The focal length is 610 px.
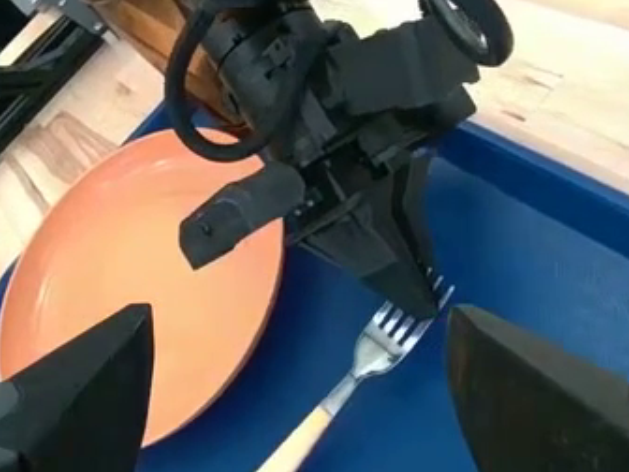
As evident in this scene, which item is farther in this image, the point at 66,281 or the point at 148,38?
the point at 66,281

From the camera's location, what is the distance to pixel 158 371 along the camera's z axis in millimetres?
417

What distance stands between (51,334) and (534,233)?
1.185 feet

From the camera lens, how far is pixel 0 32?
41.04 inches

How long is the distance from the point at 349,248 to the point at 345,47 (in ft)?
0.317

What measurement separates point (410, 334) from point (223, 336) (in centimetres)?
13.3

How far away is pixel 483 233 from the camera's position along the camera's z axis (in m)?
0.372

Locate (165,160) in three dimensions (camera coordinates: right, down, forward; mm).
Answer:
(-121, -61, 485)

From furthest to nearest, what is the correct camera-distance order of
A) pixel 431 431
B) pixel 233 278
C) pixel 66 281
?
pixel 66 281 → pixel 233 278 → pixel 431 431

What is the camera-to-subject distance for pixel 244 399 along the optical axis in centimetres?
38.8

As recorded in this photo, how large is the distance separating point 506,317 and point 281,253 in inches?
5.29

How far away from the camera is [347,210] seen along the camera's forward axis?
28.1 centimetres

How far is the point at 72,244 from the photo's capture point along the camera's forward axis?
499mm

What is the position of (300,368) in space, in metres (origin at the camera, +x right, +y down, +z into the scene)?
(-0.010, 0.082, 0.382)

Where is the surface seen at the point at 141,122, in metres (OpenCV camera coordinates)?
(-0.152, -0.099, 0.520)

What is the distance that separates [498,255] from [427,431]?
107mm

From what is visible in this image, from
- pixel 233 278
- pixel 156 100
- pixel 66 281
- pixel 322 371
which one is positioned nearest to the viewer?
pixel 322 371

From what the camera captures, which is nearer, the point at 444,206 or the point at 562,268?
the point at 562,268

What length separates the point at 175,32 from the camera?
0.378 metres

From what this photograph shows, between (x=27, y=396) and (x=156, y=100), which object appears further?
(x=156, y=100)

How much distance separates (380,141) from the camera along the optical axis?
0.299 meters

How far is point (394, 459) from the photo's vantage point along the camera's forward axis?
0.335 meters

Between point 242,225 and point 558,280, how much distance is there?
0.632 feet
